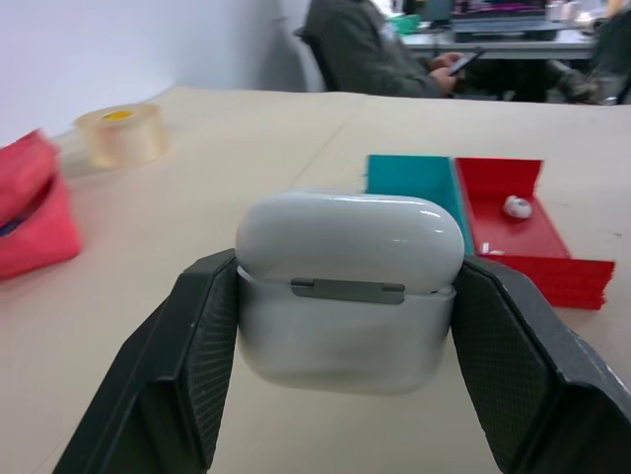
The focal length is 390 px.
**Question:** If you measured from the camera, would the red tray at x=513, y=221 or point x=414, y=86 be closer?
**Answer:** The red tray at x=513, y=221

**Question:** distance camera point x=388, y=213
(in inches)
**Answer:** 3 in

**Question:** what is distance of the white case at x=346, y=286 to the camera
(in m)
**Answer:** 0.08 m

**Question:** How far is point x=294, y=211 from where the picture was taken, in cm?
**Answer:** 8 cm

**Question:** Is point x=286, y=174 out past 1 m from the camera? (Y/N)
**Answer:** N

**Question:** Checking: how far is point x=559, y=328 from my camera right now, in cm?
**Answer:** 6 cm

